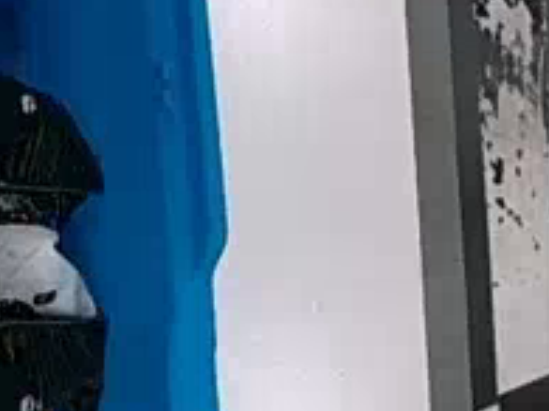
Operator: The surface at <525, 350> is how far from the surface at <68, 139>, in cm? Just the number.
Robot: 181.9
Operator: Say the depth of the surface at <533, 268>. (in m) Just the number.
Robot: 1.811
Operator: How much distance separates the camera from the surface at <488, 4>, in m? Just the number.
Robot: 1.754
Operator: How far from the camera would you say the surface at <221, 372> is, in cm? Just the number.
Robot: 25.3
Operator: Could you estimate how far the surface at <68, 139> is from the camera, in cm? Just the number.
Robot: 18.7
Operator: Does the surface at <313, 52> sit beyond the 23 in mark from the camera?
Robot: No.
